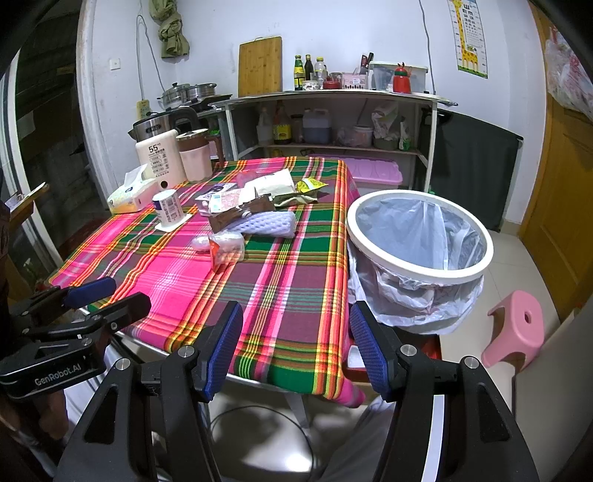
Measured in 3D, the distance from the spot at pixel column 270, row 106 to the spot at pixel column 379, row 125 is 64.9cm.
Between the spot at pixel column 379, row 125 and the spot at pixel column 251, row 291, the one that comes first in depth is the spot at pixel column 251, row 291.
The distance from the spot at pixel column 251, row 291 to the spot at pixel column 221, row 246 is 7.6cm.
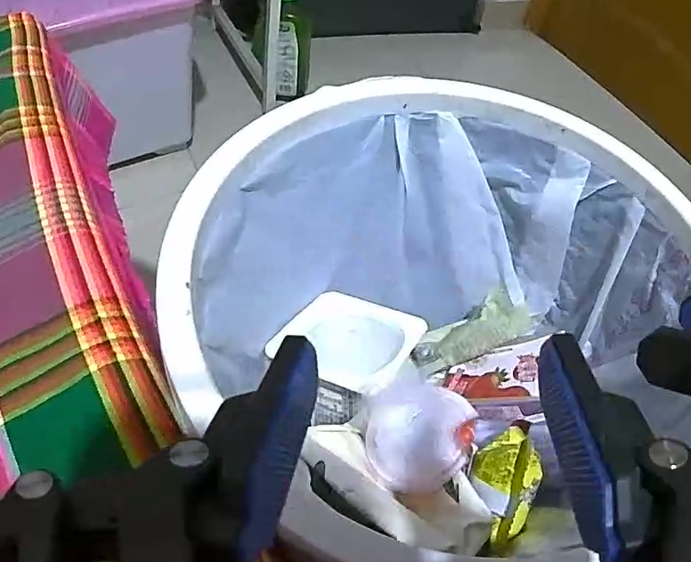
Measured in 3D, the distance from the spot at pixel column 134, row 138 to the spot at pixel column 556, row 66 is 108.2cm.
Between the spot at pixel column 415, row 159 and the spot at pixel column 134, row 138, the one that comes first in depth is the spot at pixel column 415, row 159.
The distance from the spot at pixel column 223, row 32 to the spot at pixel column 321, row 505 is 127.5cm.
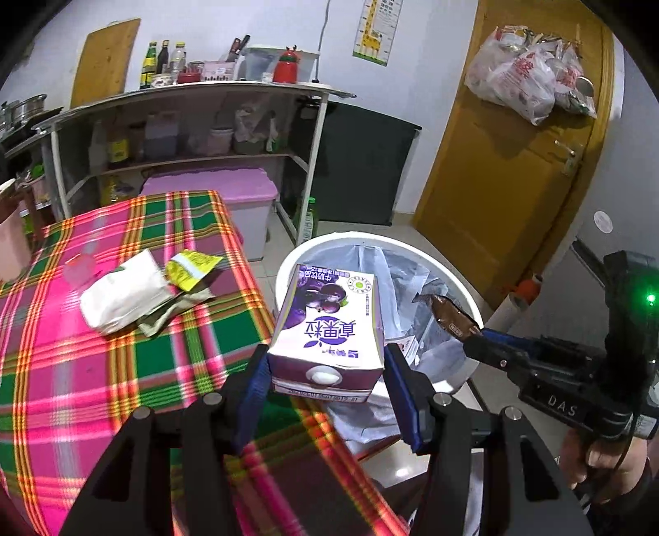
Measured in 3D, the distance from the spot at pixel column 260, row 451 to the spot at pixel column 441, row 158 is 162.4cm.
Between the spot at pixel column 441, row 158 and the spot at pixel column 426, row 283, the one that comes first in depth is the spot at pixel column 426, row 283.
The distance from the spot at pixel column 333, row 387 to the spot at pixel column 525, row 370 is 12.1cm.
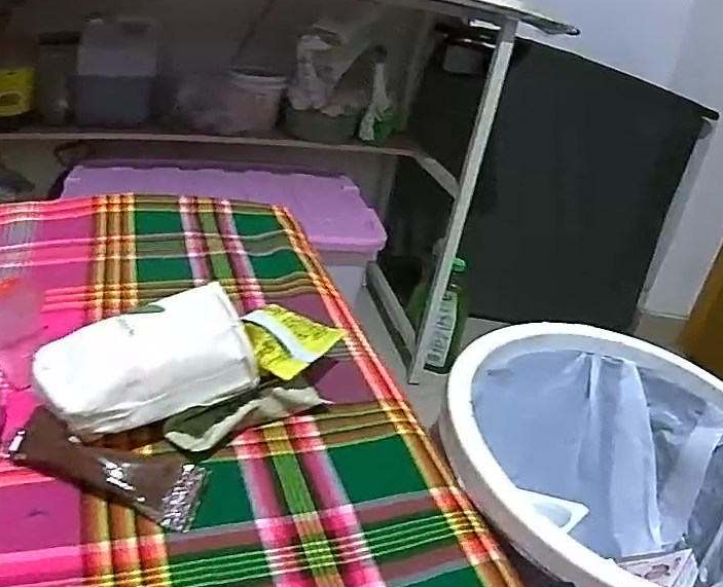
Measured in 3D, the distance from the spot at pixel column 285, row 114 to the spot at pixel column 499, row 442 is 98.4cm.
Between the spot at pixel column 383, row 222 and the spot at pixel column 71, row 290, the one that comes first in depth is the spot at pixel column 71, row 290.
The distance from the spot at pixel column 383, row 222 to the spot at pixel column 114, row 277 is 114.2cm.
